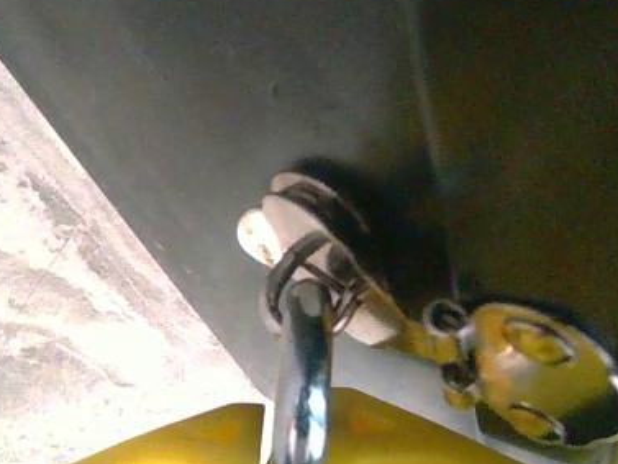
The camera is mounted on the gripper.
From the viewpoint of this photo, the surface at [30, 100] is 0.09 metres away.
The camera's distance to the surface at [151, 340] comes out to 0.14 metres.
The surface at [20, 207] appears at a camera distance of 0.10 metres.
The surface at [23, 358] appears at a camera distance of 0.11 metres.
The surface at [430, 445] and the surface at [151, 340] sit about 0.08 metres from each other.
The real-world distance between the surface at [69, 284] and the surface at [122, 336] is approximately 0.02 metres.
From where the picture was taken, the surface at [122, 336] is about 0.13 metres away.
